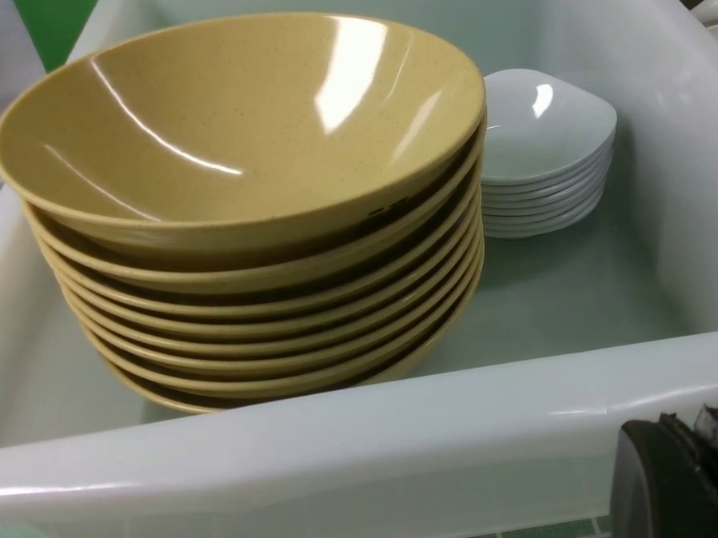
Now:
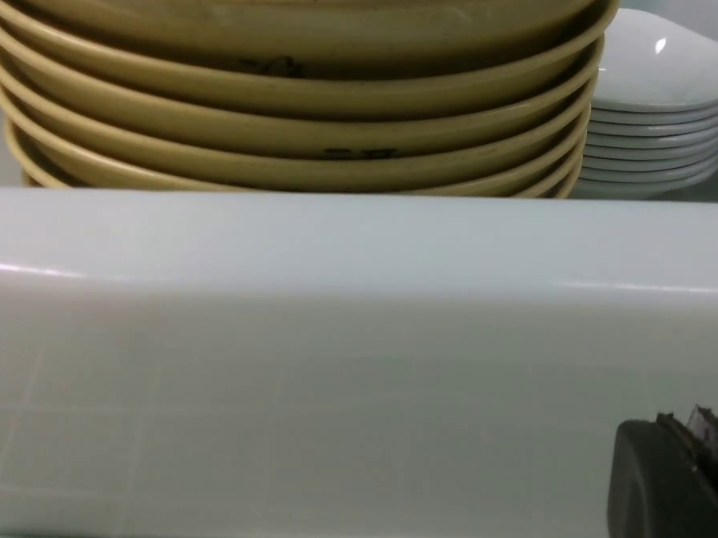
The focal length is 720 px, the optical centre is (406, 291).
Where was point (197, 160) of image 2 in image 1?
[226, 353]
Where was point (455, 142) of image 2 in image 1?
[385, 300]
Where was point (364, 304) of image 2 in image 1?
[346, 464]
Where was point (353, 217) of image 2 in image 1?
[330, 410]
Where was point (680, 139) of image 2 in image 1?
[562, 191]
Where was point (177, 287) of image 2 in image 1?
[248, 476]
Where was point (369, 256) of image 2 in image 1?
[344, 436]
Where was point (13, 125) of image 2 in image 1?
[96, 338]
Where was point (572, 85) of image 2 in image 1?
[455, 235]
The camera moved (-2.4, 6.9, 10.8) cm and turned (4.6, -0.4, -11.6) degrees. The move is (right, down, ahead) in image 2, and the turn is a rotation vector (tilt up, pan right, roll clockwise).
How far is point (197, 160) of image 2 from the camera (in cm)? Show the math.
Match in image 1: (226, 353)
Lens distortion: small
Corrected for the turn = (226, 353) rotated by (-4.6, 0.4, 11.6) degrees = (215, 374)
Parallax in y = 374 - 160 = 214 px
Pixels from centre = 374 - 291 = 83 px
Depth = (focal length * move down - pixels from centre * move ahead) / parallax = (720 * 6.9 - 83 * 10.8) / 214 = (4968 - 896.4) / 214 = 4071.6 / 214 = 19.0 cm
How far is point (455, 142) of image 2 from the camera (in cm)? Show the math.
Match in image 1: (385, 300)
Lens distortion: small
Corrected for the turn = (385, 300) rotated by (-4.6, 0.4, 11.6) degrees = (383, 354)
Parallax in y = 354 - 142 = 212 px
Pixels from centre = 354 - 291 = 63 px
Depth = (focal length * move down - pixels from centre * move ahead) / parallax = (720 * 6.9 - 63 * 10.8) / 212 = (4968 - 680.4) / 212 = 4287.6 / 212 = 20.2 cm
